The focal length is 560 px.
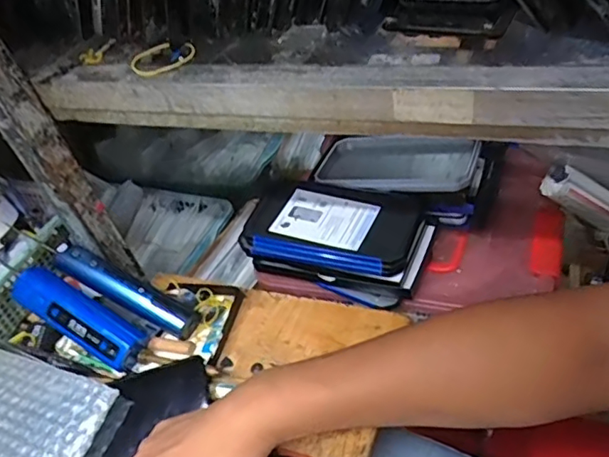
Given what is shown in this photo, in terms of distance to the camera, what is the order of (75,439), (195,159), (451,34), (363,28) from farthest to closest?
(195,159) > (75,439) > (363,28) > (451,34)

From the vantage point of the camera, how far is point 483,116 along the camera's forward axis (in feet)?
1.076

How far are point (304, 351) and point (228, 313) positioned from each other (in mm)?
87

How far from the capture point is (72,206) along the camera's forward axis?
1.691 feet

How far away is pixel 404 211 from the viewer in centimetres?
56.6

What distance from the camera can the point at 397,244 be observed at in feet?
1.798

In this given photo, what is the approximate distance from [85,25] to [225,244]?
325 millimetres

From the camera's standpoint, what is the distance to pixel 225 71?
0.403m

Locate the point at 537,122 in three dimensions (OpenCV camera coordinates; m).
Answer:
(0.136, -0.062, 0.318)

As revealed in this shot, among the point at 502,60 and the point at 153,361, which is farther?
the point at 153,361

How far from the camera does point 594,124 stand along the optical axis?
30.5 cm

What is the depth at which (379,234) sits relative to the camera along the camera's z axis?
0.556 metres

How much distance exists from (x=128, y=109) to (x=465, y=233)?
1.136ft

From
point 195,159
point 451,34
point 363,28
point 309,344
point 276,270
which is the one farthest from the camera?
point 195,159

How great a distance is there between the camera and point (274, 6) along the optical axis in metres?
0.403

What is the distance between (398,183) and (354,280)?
112mm

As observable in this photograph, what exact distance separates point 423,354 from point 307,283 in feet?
0.739

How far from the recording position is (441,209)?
574 mm

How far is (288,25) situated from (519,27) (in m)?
0.170

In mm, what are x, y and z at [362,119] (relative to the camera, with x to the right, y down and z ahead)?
(38, -72, 366)

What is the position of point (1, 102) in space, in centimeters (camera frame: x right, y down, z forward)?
(-23.4, -9.7, 44.4)

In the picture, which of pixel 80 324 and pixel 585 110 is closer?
pixel 585 110
